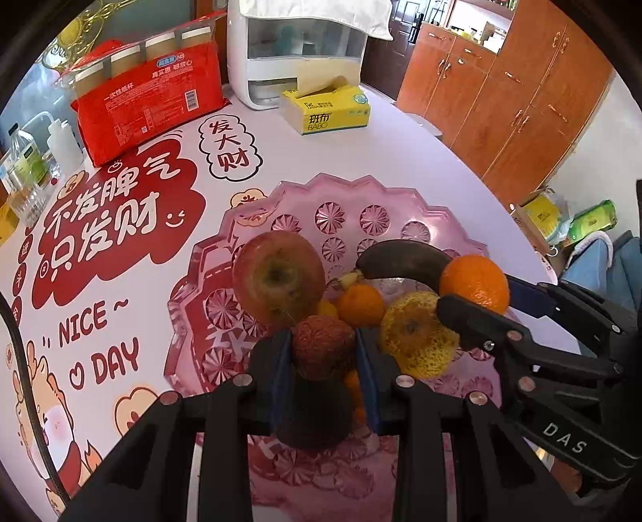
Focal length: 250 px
<question>Would the surface at (x=518, y=166) be farther from the viewpoint than the pink fruit plate @ (x=385, y=200)?</question>
<answer>yes</answer>
<question>Which object has the greater depth, the surface at (x=345, y=144) or the lychee @ (x=323, y=345)?</question>
<answer>the surface at (x=345, y=144)</answer>
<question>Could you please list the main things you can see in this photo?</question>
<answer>I can see a robot gripper, a patterned plate of assorted fruit, a printed tablecloth, a red package, a small yellow box, some bottles and wooden cabinets.</answer>
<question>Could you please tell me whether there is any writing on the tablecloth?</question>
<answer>Yes, the tablecloth has both Chinese characters and English words printed on it.</answer>
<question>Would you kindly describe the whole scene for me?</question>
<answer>A black gripper reaches over a table covered with a white cloth printed with red Chinese characters and cartoon drawings. In front of it is a scalloped plate holding assorted fruit, with packages and bottles further back on the table. Wooden cabinets stand in the background.</answer>
<question>How far does the apple @ (x=279, y=280) lie from the point of view of this shot?</question>
<answer>~14.5 cm</answer>
